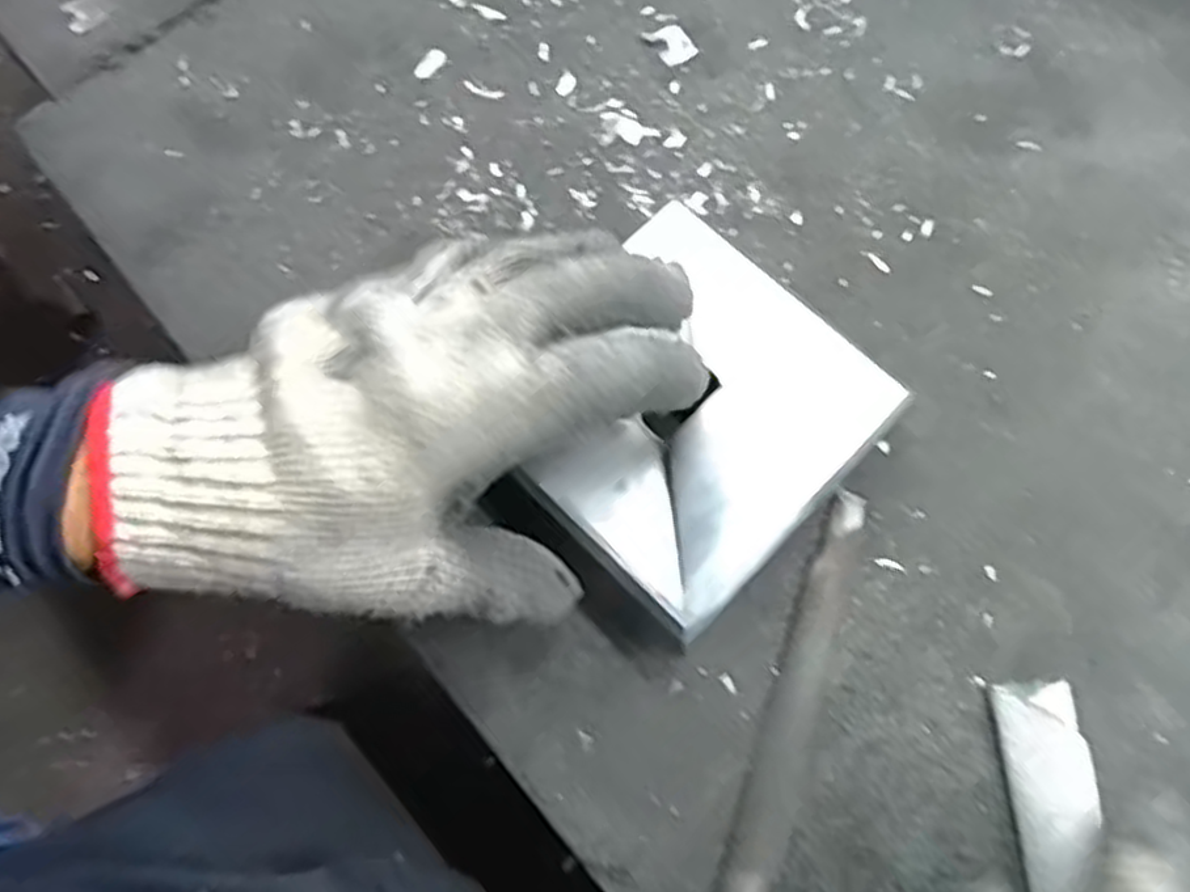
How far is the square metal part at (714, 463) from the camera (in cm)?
34.8
